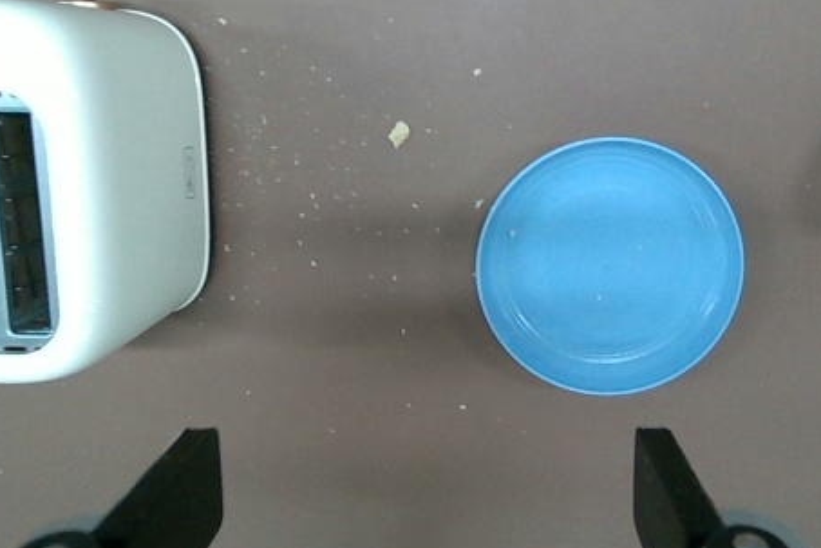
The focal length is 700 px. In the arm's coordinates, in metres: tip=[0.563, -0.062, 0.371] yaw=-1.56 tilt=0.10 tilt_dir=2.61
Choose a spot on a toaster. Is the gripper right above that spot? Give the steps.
Toaster: pixel (53, 223)
Spot straight below the gripper: (486, 173)
Error right in the image: about -0.233 m
Error up in the image: about 0.002 m
Image right, in the arm's axes = (cos(yaw), sin(yaw)) = (cos(-1.56), sin(-1.56)) = (0.011, -1.000)
Image up, in the arm's axes = (-sin(yaw), cos(yaw)) = (1.000, 0.011)
Move = error right * image right + error up * image up = -0.233 * (0.011, -1.000) + 0.002 * (1.000, 0.011) = (-0.001, 0.233) m
Goal = tip + move = (0.563, -0.062) + (-0.001, 0.233) = (0.562, 0.171) m
Distance to move = sqrt((-0.001)^2 + 0.233^2) = 0.233 m
Lined up (within 0.02 m)? 0.233 >= 0.02, so no
